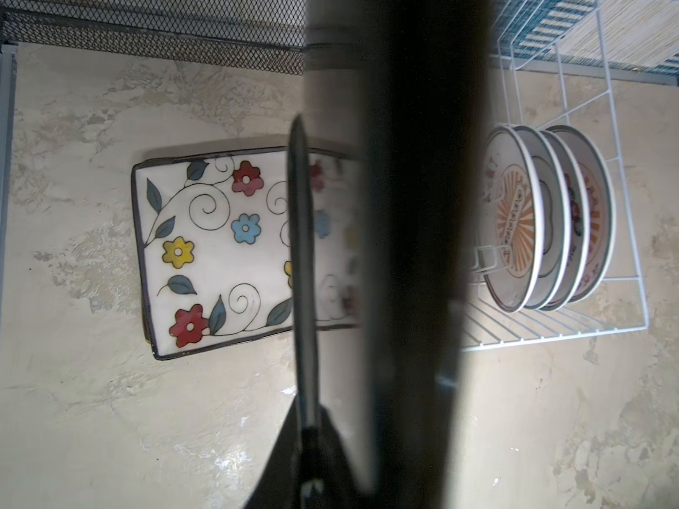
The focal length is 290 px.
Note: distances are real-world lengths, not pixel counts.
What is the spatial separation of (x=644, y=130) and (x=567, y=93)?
0.585ft

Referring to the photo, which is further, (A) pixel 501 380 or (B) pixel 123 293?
(A) pixel 501 380

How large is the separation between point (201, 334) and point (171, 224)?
123 millimetres

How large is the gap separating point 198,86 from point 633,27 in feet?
2.320

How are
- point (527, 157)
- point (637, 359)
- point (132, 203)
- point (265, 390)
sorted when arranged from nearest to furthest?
point (527, 157) < point (132, 203) < point (265, 390) < point (637, 359)

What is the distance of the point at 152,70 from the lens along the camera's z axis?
363 millimetres

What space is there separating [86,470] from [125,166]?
325 millimetres

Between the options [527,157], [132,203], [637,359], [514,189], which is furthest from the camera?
[637,359]

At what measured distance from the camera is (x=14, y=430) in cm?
30.2

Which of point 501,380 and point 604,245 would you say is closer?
point 604,245

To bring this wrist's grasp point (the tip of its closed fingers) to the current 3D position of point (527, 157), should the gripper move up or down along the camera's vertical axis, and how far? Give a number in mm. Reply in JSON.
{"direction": "up", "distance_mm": 130}

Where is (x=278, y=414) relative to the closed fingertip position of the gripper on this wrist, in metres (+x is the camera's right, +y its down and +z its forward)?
(-0.074, 0.137, 0.263)

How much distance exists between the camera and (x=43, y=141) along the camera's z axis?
13.00 inches

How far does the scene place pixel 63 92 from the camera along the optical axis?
33.9 cm

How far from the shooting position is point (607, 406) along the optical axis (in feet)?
1.521

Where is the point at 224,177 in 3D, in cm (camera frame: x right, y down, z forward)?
(-14.0, -8.7, 34.1)

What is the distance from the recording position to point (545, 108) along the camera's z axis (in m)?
0.491

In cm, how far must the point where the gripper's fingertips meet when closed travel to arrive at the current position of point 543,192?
27.1

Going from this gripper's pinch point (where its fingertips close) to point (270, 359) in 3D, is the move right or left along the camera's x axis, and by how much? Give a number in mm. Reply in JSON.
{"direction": "left", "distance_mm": 86}

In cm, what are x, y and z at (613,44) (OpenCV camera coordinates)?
(49.3, -35.2, 50.8)

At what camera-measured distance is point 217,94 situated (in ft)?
1.240

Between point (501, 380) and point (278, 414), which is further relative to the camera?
point (501, 380)

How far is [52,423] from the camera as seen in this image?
31.0 centimetres

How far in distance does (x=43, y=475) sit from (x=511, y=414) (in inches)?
22.84

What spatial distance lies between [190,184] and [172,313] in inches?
5.57

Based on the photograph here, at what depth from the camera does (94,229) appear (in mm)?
333

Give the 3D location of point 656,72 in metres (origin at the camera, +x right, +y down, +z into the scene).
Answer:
(0.637, -0.342, 0.572)
